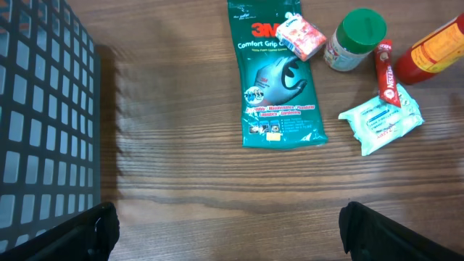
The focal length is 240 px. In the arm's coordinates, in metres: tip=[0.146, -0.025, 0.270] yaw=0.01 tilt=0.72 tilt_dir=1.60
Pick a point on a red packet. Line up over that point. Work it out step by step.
Red packet: pixel (382, 51)
Spot straight below the gripper: (234, 199)
Error right in the picture ≈ 0.259 m
Error up in the picture ≈ 0.251 m
Picture right, in the arm's axes = (cos(yaw), sin(yaw)) = (cos(0.01), sin(0.01)) = (1.000, 0.010)
Picture up, in the arm's axes = (-sin(yaw), cos(yaw)) = (-0.010, 1.000)
Move = error right × picture right + error up × picture up = 0.259 × (1.000, 0.010) + 0.251 × (-0.010, 1.000) = (0.256, 0.254) m
Target = tip + move = (0.146, -0.025) + (0.256, 0.254) = (0.402, 0.229) m
Distance to move = √(0.256² + 0.254²) = 0.361 m
Lined up before moving (within 0.02 m)? 0.361 ≥ 0.02, so no
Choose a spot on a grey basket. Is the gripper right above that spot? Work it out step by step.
Grey basket: pixel (48, 57)
Spot straight below the gripper: (234, 199)
Error right in the picture ≈ -0.216 m
Error up in the picture ≈ 0.159 m
Picture right, in the arm's axes = (cos(yaw), sin(yaw)) = (cos(0.01), sin(0.01)) = (1.000, 0.010)
Picture up, in the arm's axes = (-sin(yaw), cos(yaw)) = (-0.010, 1.000)
Move = error right × picture right + error up × picture up = -0.216 × (1.000, 0.010) + 0.159 × (-0.010, 1.000) = (-0.218, 0.157) m
Target = tip + move = (0.146, -0.025) + (-0.218, 0.157) = (-0.072, 0.132) m
Distance to move = √((-0.218)² + 0.157²) = 0.269 m
Lined up (within 0.02 m)? 0.269 ≥ 0.02, so no
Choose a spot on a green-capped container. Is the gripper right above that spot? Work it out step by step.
Green-capped container: pixel (359, 33)
Spot straight below the gripper: (234, 199)
Error right in the picture ≈ 0.185 m
Error up in the picture ≈ 0.239 m
Picture right, in the arm's axes = (cos(yaw), sin(yaw)) = (cos(0.01), sin(0.01)) = (1.000, 0.010)
Picture up, in the arm's axes = (-sin(yaw), cos(yaw)) = (-0.010, 1.000)
Move = error right × picture right + error up × picture up = 0.185 × (1.000, 0.010) + 0.239 × (-0.010, 1.000) = (0.183, 0.241) m
Target = tip + move = (0.146, -0.025) + (0.183, 0.241) = (0.329, 0.216) m
Distance to move = √(0.183² + 0.241²) = 0.303 m
Lined up (within 0.02 m)? 0.303 ≥ 0.02, so no
